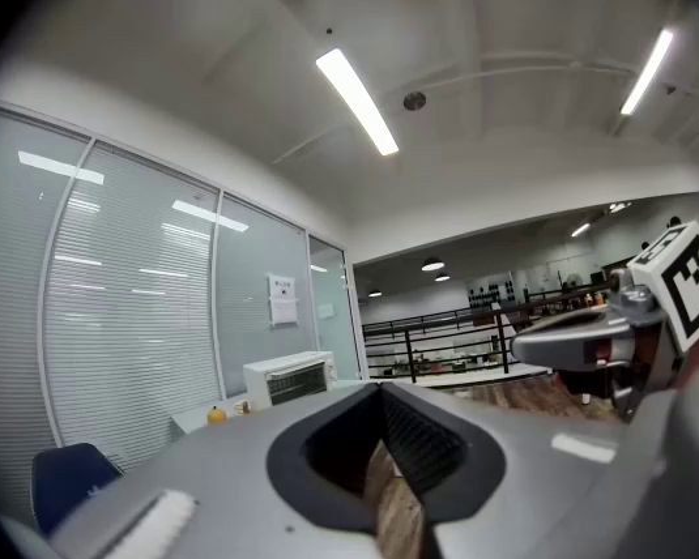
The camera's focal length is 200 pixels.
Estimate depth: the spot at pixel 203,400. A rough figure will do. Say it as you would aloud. three feet
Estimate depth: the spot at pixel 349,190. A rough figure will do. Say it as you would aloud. eleven feet
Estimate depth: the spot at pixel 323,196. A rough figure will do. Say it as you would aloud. nine feet
